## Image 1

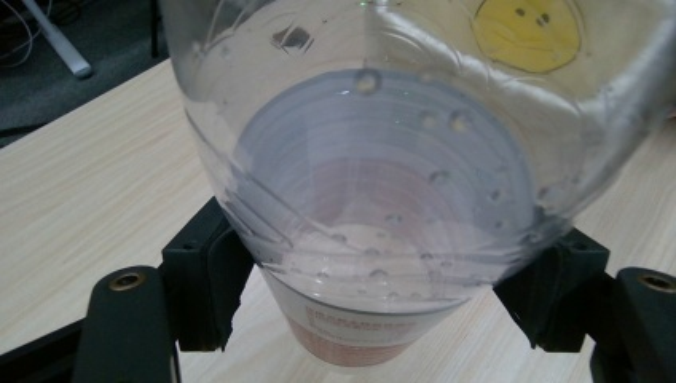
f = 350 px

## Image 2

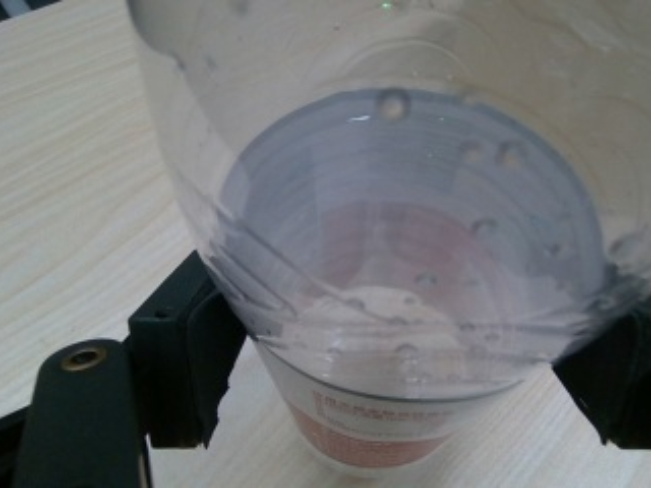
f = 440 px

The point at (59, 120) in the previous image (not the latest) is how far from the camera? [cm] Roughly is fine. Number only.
38
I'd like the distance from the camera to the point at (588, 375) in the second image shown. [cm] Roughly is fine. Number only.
8
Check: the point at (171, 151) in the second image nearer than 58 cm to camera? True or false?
True.
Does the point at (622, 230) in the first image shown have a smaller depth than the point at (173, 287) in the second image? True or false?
False.
